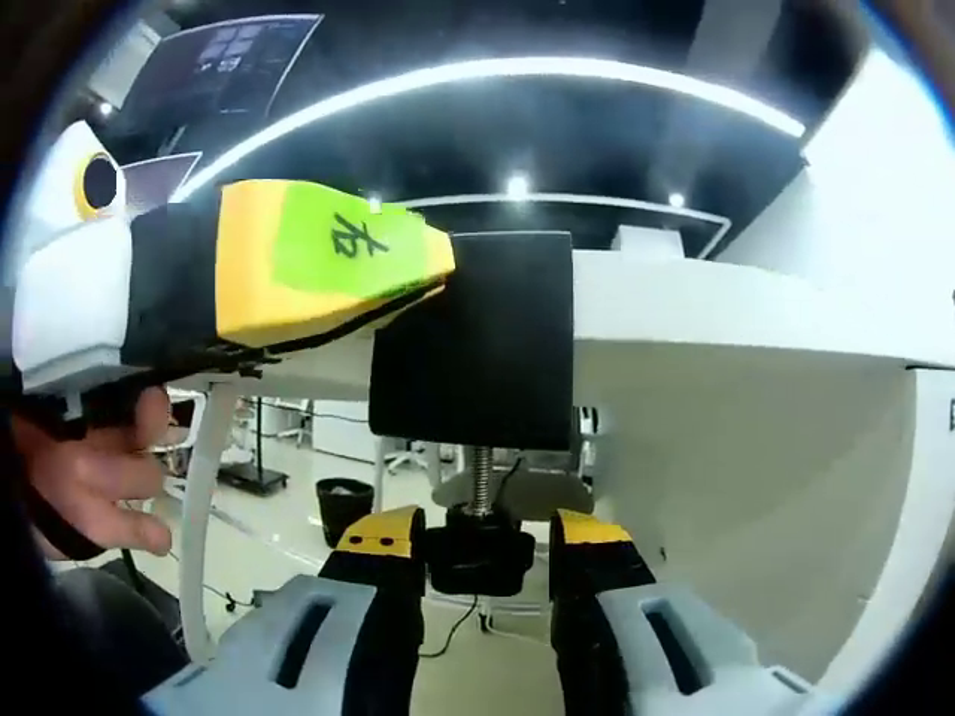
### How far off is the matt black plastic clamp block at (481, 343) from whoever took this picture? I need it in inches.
I'd say 2.9 inches.

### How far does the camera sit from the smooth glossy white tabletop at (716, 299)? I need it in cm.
The depth is 6.9 centimetres.

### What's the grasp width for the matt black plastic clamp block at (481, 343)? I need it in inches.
1.9 inches, roughly.

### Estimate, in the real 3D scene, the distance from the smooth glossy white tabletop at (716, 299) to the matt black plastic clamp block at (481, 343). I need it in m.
Best guess: 0.066 metres.

